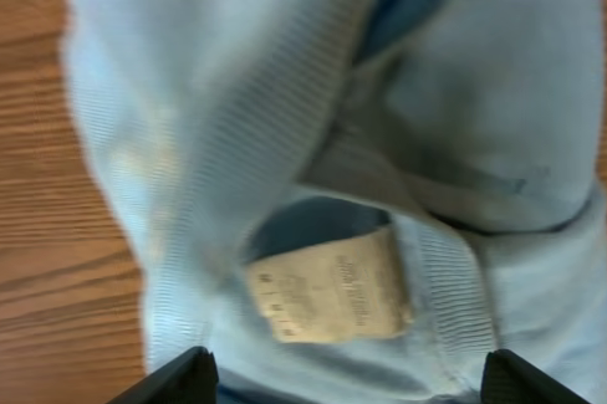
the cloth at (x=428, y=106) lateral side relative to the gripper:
Right
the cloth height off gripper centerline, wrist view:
5.0cm up
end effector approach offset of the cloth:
6.9cm
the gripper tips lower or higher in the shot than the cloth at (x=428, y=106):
Lower
